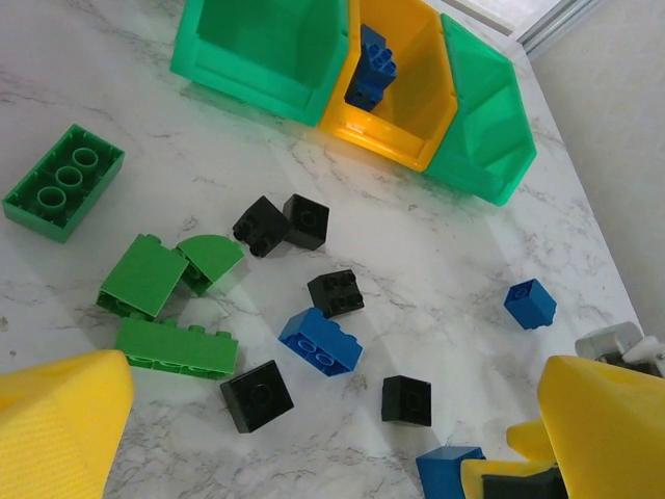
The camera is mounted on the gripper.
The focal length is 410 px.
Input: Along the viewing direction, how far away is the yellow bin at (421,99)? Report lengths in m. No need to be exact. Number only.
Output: 0.42
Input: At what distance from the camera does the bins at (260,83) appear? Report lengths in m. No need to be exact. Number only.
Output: 0.31
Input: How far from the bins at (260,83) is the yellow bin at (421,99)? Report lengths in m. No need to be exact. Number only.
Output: 0.18
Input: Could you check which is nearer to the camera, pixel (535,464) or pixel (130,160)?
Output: pixel (535,464)
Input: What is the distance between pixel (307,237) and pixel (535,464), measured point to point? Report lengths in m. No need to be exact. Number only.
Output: 0.20
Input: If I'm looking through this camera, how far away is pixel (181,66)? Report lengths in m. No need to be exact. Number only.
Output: 0.29
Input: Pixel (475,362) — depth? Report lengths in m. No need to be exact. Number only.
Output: 0.38
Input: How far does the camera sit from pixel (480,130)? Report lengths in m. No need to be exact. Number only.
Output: 0.50
